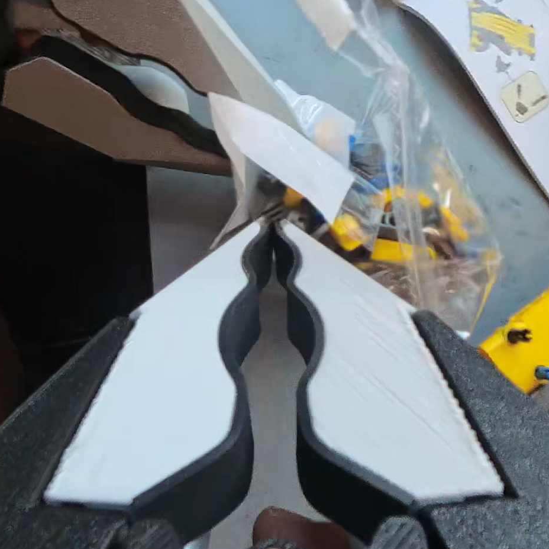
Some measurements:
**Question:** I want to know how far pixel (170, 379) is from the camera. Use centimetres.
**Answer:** Pixel (170, 379) sits about 8 cm away.

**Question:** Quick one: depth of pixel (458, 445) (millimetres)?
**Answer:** 71 mm, roughly.

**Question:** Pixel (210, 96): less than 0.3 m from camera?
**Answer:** Yes.

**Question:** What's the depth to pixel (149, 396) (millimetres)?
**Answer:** 79 mm, roughly.

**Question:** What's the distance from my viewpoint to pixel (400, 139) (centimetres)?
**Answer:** I'd estimate 14 cm.

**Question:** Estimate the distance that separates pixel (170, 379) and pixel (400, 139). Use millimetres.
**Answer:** Straight line: 97 mm.

